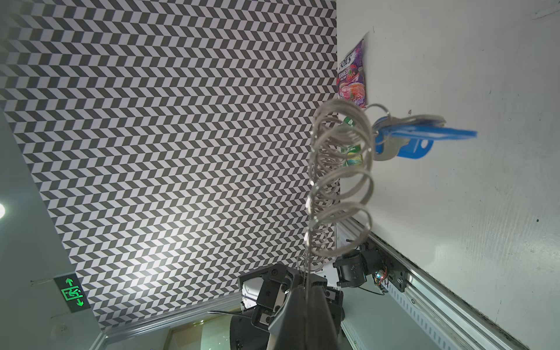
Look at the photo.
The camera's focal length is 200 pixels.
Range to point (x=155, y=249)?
approx. 63.5 cm
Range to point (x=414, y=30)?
approx. 36.5 cm
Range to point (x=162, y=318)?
approx. 68.6 cm
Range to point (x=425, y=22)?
approx. 34.3 cm
